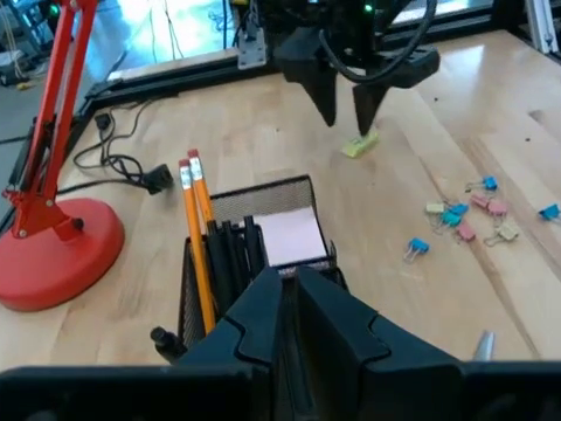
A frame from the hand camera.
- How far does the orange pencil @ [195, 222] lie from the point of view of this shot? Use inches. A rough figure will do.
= 9
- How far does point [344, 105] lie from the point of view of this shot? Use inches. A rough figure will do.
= 22
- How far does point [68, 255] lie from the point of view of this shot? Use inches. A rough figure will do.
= 14
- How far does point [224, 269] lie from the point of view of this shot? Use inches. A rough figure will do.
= 9
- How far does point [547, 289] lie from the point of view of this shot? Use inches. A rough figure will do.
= 12
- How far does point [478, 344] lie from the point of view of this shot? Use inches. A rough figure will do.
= 11
